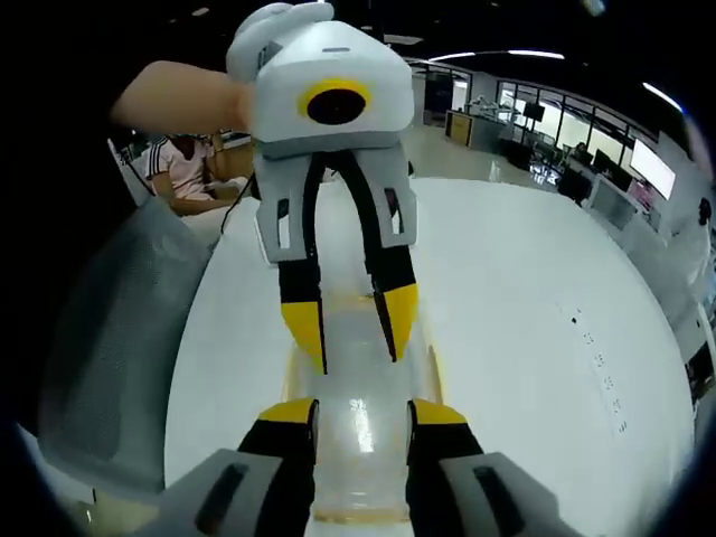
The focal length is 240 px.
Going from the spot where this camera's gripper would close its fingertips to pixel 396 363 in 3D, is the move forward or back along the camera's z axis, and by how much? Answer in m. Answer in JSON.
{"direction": "forward", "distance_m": 0.114}

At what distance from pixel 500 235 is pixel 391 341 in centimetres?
39.1

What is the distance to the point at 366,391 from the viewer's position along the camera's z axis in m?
0.22

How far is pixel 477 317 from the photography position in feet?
0.91

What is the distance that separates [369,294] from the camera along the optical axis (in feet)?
1.00

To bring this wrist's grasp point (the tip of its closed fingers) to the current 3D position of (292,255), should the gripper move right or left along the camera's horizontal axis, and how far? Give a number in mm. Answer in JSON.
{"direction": "left", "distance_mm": 49}

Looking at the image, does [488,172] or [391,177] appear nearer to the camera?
[391,177]

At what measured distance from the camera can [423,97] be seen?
4.14m

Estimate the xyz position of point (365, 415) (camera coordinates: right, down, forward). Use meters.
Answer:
(0.005, 0.125, 0.204)

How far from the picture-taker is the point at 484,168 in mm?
2879

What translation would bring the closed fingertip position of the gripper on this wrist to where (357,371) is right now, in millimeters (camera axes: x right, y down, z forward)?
(-14, 35, 108)

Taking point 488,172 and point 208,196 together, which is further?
point 488,172

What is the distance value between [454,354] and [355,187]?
0.679ft

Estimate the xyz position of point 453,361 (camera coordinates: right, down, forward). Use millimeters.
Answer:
(104, 84, 238)

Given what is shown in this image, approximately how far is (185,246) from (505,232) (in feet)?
2.04

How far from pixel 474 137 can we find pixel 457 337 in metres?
4.81

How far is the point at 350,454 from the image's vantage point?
17.7 cm

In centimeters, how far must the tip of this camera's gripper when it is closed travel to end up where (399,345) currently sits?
2.8

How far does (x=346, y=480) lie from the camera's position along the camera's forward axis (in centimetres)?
15.9

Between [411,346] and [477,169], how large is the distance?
3.50 m

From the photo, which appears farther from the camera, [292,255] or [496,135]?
[496,135]

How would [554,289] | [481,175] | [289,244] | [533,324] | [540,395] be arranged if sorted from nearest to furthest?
1. [289,244]
2. [540,395]
3. [533,324]
4. [554,289]
5. [481,175]

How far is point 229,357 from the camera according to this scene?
0.24 m

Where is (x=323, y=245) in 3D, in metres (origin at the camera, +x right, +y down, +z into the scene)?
(-0.059, -0.066, 0.379)

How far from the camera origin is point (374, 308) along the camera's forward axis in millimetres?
291

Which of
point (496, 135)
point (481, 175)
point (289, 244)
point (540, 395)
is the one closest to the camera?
point (289, 244)

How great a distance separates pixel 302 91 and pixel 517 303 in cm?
35.1
